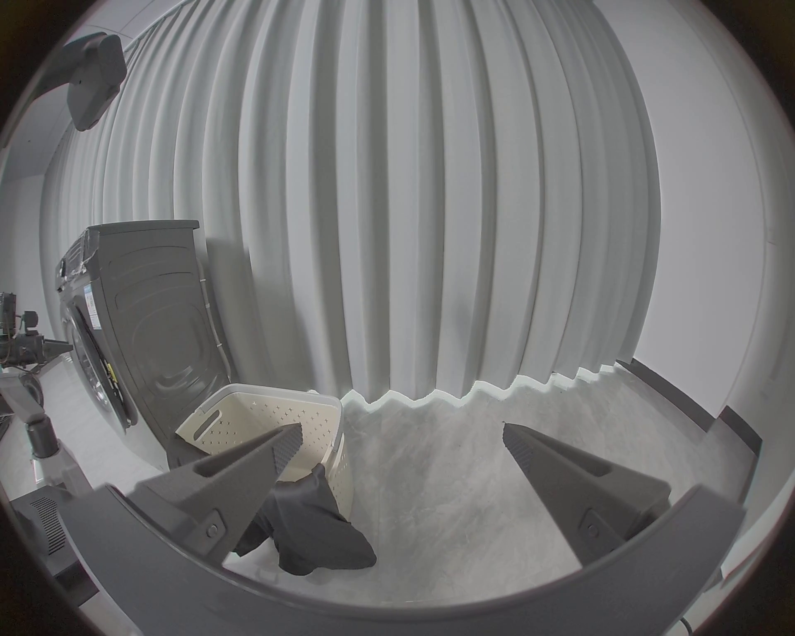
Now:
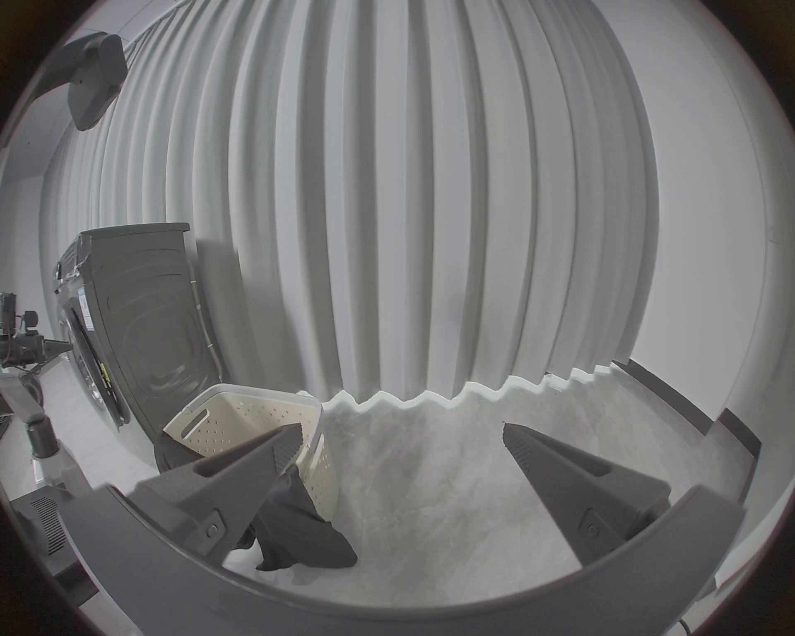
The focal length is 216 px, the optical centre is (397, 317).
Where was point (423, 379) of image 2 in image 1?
[432, 378]
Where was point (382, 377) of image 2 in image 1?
[392, 377]
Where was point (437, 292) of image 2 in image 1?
[448, 292]
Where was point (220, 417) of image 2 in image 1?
[233, 417]
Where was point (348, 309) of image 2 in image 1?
[360, 309]
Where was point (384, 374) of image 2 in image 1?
[394, 373]
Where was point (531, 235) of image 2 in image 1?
[540, 237]
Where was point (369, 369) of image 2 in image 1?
[380, 368]
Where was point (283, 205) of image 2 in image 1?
[295, 205]
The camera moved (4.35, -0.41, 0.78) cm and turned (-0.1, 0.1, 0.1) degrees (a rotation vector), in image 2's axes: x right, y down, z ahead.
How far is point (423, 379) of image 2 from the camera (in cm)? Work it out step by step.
In image 1: (432, 378)
Lens distortion: small
Without the rotation = (432, 378) rotated by (0.1, -0.1, -0.1) degrees = (432, 378)
Parallax in x = 432 - 423 = 9 px, too small to triangulate
Depth by eye ~ 94.2 cm
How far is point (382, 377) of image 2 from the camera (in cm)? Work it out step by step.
In image 1: (392, 377)
Lens distortion: small
Without the rotation = (392, 377) rotated by (0.1, -0.1, -0.1) degrees = (392, 377)
Parallax in x = 392 - 382 = 10 px
Pixels from centre = 392 - 397 = -5 px
Depth = (focal length * move right - pixels from centre * move ahead) / parallax = (216 * 4.35 - (-5) * 0.78) / 10 = (939.6 - (-3.9)) / 10 = 943.5 / 10 = 94.3 cm
